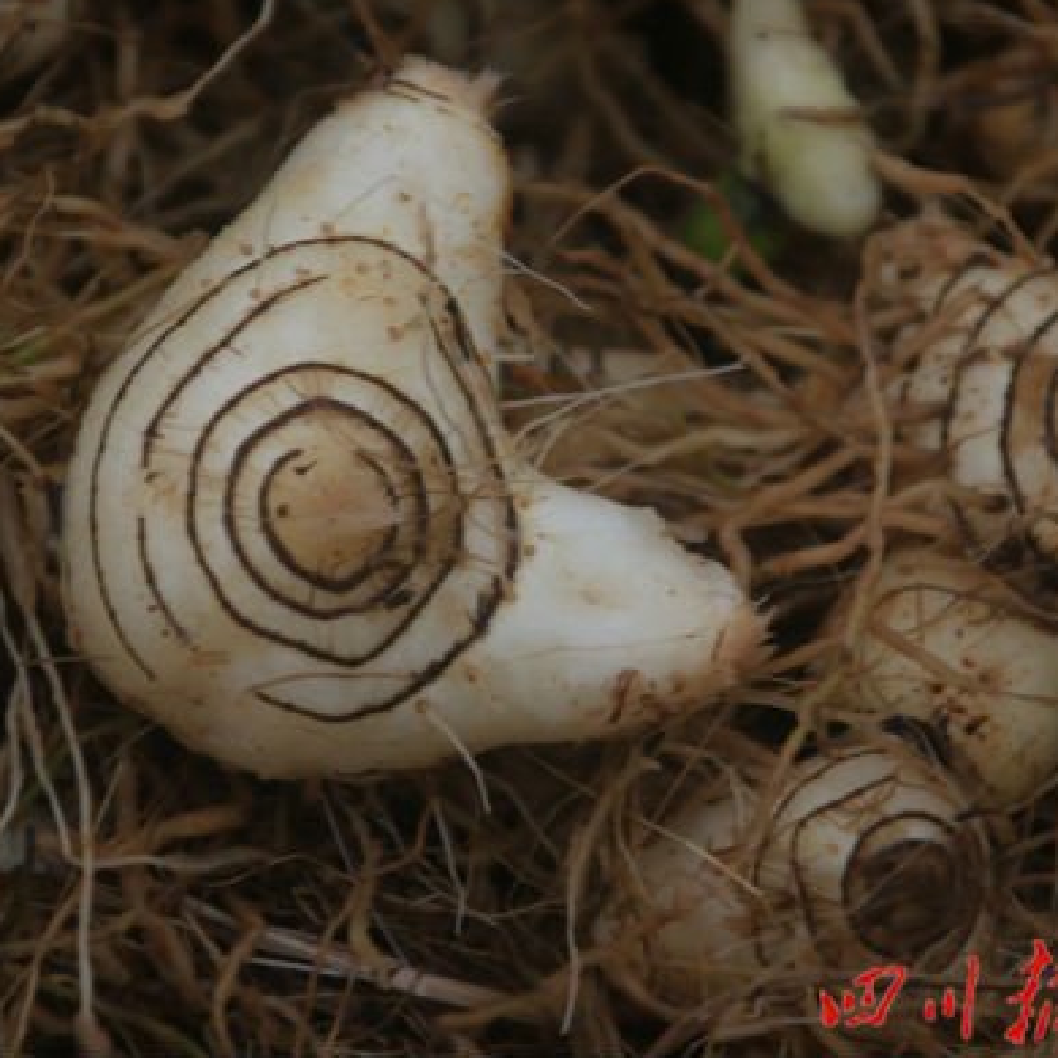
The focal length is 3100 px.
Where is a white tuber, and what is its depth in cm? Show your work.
Position in the image: (367, 484)
Edges: (259, 202), (470, 750)
Size in pixels = √((470 - 259)² + (750 - 202)²) = 587 px
True size ≈ 3.7 cm
Depth = focal length × true size / size in pixels = 3100 × 3.7 / 587 = 19.5 cm
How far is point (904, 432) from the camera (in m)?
0.22
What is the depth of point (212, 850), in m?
0.21
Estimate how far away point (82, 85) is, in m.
0.23
